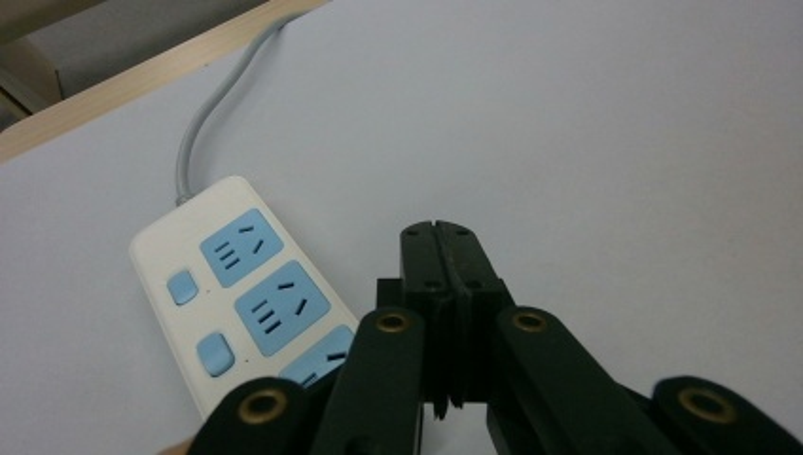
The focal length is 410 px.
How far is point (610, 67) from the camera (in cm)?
28.1
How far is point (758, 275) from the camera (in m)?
0.190
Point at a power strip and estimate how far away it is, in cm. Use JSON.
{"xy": [258, 321], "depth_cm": 17.7}
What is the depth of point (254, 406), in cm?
5.8
